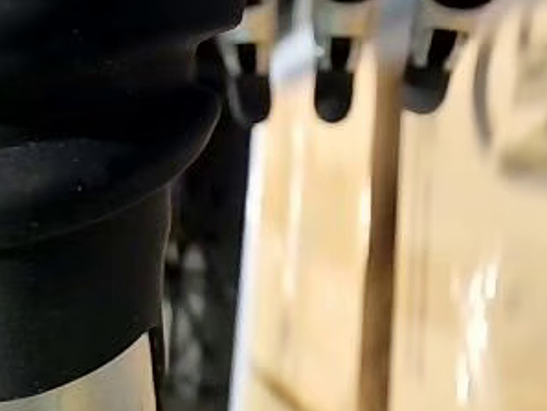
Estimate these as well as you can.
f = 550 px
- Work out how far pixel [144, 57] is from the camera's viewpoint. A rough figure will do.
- around 2 inches
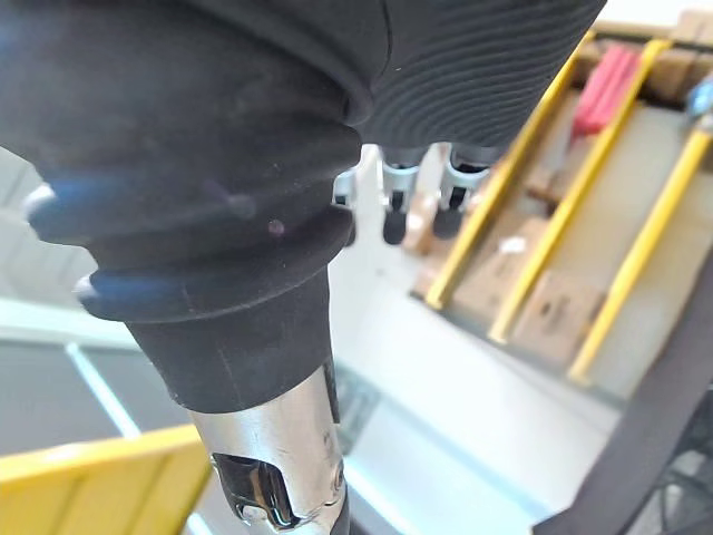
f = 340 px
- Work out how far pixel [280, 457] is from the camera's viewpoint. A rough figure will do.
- around 3 inches
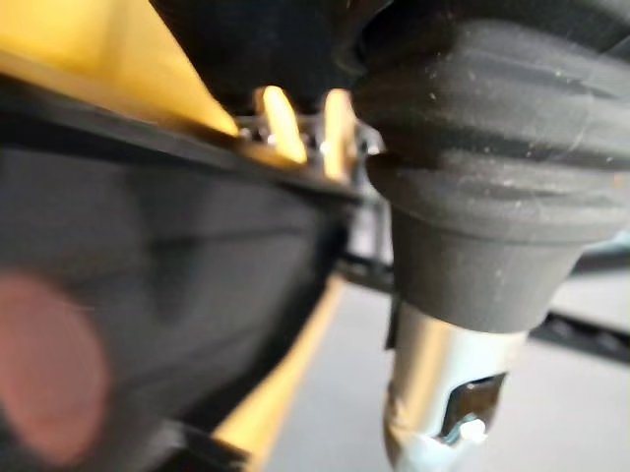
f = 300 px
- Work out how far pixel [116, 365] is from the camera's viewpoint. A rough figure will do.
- around 3 inches
